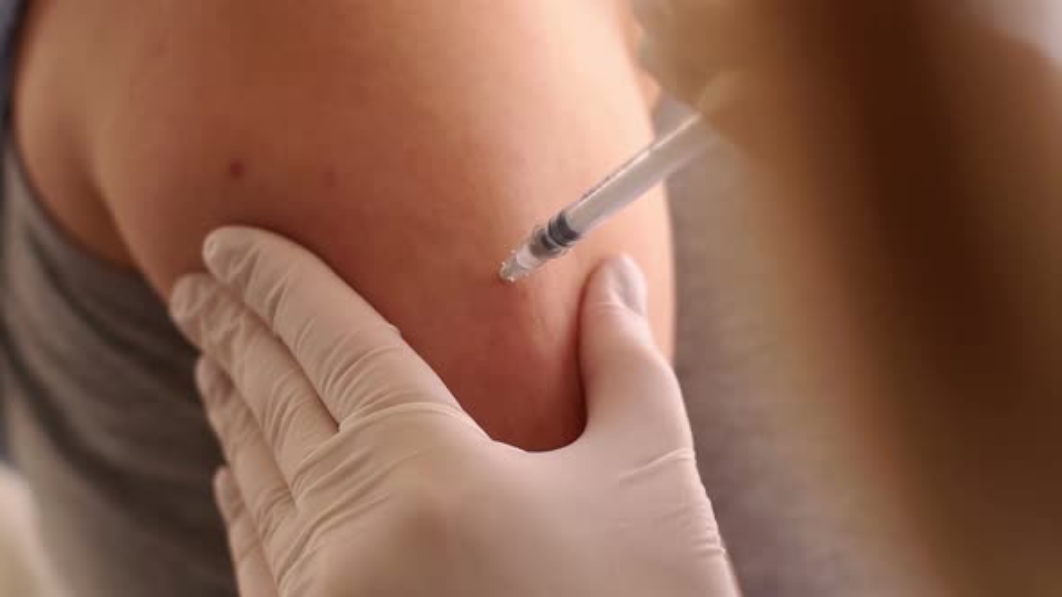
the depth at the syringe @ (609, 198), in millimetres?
I'd say 350 mm.
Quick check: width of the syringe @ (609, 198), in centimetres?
It's about 0.8 cm across.
